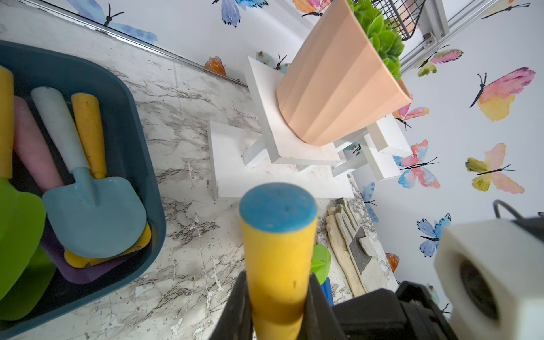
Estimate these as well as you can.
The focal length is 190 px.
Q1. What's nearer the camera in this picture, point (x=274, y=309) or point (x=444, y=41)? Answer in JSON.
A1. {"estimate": "point (x=274, y=309)"}

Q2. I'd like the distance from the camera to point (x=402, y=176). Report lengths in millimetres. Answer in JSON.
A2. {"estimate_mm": 683}

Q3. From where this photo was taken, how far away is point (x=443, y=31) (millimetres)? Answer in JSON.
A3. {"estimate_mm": 571}

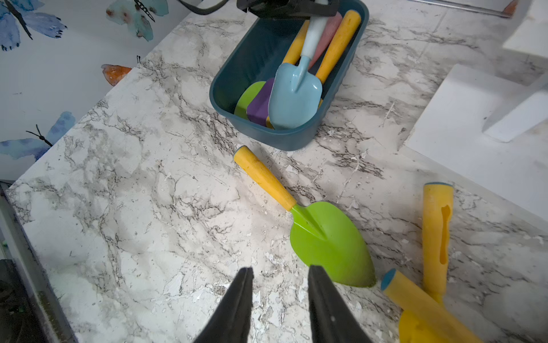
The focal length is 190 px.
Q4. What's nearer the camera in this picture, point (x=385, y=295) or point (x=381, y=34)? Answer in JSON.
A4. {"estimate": "point (x=385, y=295)"}

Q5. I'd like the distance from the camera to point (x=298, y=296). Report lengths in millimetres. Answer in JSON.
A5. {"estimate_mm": 215}

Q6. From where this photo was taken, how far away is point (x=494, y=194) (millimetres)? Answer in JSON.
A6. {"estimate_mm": 207}

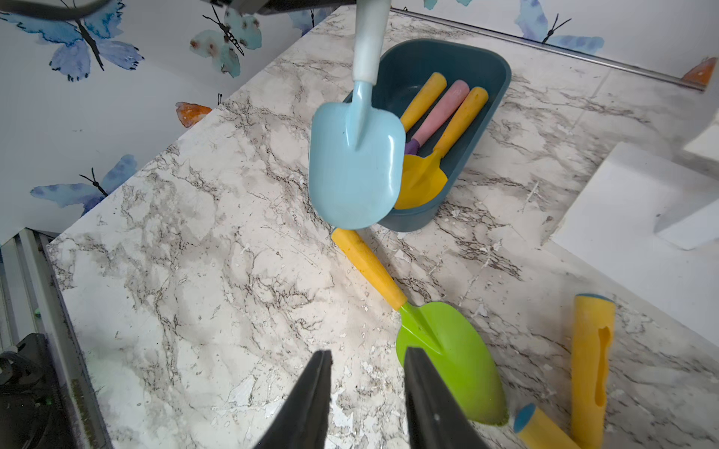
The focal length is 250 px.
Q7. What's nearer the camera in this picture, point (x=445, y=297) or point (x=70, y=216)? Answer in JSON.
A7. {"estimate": "point (x=445, y=297)"}

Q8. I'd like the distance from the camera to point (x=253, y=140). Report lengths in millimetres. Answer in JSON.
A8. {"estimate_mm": 411}

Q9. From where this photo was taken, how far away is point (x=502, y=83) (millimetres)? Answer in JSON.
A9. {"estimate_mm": 309}

